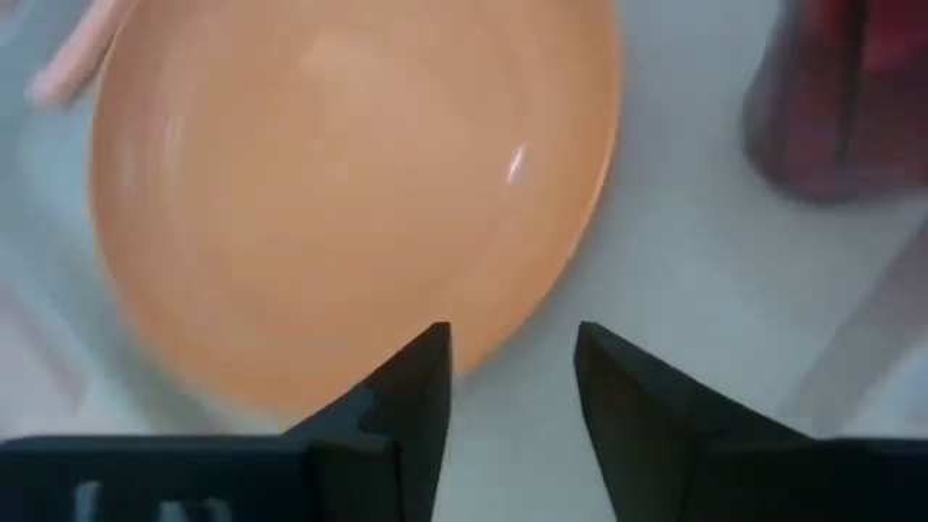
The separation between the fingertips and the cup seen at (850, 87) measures one hundred ten millimetres.
